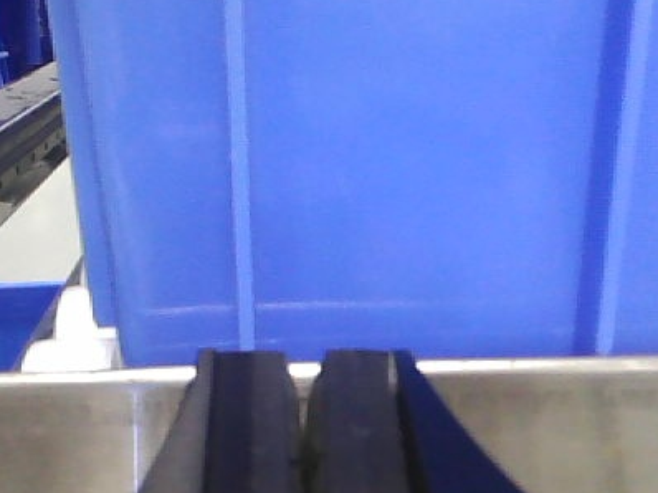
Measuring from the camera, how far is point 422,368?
0.188 meters

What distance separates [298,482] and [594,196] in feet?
0.399

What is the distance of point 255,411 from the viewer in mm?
97

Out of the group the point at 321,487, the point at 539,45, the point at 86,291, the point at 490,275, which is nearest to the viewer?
the point at 321,487

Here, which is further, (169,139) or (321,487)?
(169,139)

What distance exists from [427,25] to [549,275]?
66 mm

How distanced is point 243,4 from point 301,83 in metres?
0.021

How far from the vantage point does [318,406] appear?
0.099 meters

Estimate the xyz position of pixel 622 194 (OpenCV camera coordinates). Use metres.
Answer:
(0.069, -0.012, 0.196)

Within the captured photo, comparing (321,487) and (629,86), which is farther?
(629,86)

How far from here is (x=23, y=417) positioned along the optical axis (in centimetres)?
18.6

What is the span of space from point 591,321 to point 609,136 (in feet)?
0.158

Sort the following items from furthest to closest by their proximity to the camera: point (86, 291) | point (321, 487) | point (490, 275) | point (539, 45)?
1. point (86, 291)
2. point (490, 275)
3. point (539, 45)
4. point (321, 487)

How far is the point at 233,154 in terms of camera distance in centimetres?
18.3

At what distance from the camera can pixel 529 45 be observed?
0.162 metres

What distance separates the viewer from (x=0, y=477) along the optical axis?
18.2cm

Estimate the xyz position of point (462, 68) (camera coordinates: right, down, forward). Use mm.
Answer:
(27, -36, 163)

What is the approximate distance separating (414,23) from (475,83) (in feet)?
0.059

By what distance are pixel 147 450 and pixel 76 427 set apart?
0.064ft

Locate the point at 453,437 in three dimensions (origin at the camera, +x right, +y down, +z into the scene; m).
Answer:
(0.014, 0.021, 0.093)

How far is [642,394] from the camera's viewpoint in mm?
210

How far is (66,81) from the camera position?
0.182m
